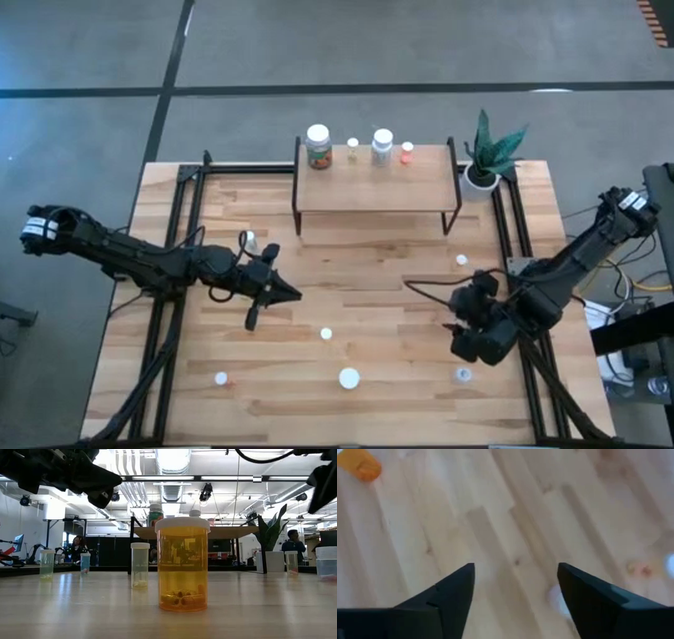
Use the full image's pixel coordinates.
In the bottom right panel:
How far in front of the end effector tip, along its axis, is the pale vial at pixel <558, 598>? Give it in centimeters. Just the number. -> 8.7
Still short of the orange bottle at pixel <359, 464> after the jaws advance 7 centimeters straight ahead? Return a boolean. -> True
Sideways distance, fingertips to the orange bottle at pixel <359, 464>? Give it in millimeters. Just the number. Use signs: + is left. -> +200
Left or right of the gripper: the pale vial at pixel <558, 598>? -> right
